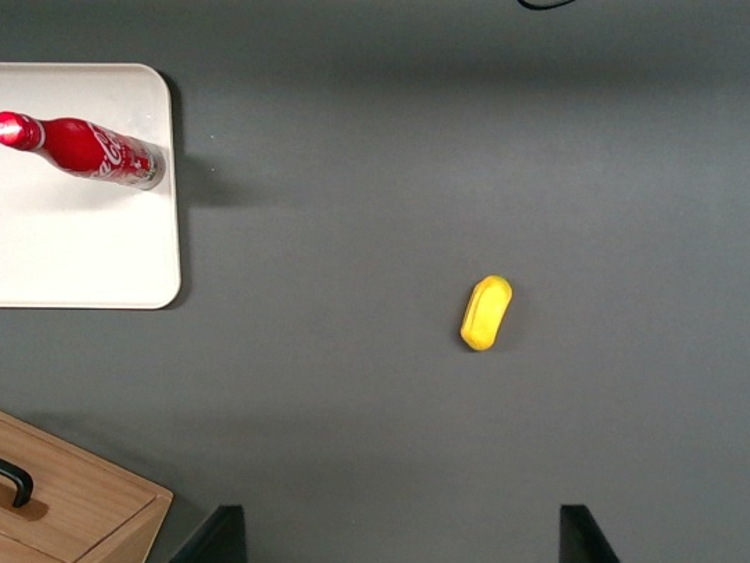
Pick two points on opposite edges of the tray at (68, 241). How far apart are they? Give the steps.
Actual span ≈ 27.0 cm
Edge pixels: (80, 64), (80, 307)
Apparent span = 307 - 64 = 243 px
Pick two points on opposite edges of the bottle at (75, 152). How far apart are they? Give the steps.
Actual span ≈ 4.8 cm
Edge pixels: (68, 172), (86, 122)
Apparent span = √((86 - 68)² + (172 - 122)²) = 53 px
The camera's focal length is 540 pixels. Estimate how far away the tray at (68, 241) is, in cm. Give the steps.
Distance = focal length × actual span / apparent span = 540 × 27.0 / 243 = 60.0 cm
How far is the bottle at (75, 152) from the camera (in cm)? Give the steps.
Distance = focal length × actual span / apparent span = 540 × 4.8 / 53 = 48.9 cm
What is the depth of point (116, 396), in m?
0.635
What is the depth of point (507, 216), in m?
0.601
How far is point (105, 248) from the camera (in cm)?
60.9
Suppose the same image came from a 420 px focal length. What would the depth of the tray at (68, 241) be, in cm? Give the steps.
Distance = focal length × actual span / apparent span = 420 × 27.0 / 243 = 46.7 cm
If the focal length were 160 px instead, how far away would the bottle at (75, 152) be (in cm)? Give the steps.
Distance = focal length × actual span / apparent span = 160 × 4.8 / 53 = 14.5 cm
